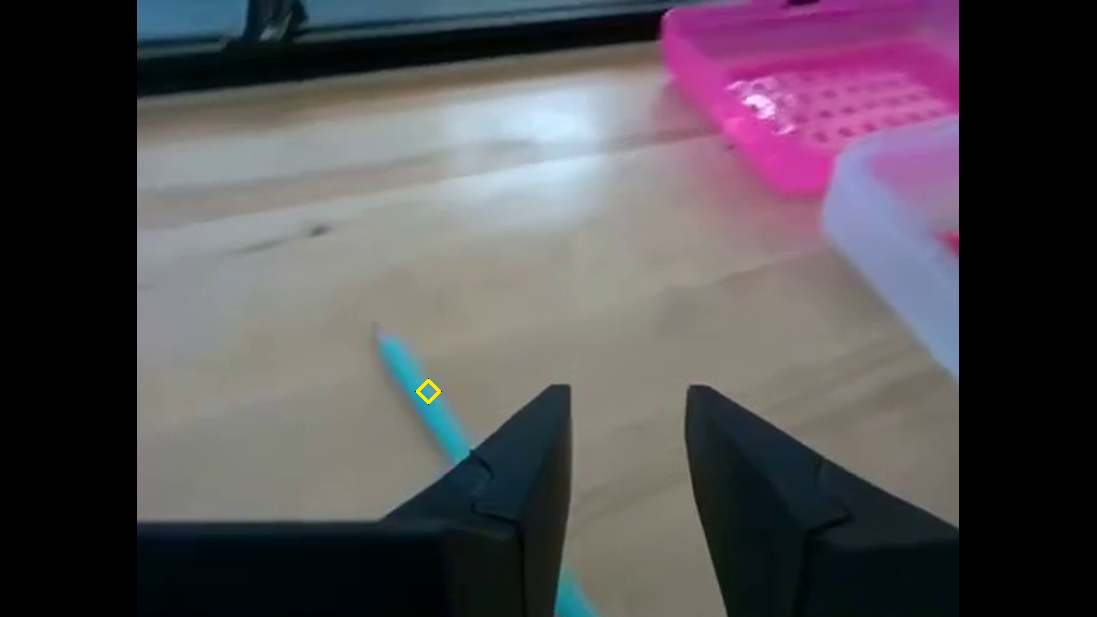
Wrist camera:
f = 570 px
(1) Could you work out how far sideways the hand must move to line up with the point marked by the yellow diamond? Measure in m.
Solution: left by 0.060 m
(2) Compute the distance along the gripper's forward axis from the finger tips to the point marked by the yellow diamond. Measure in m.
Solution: 0.064 m
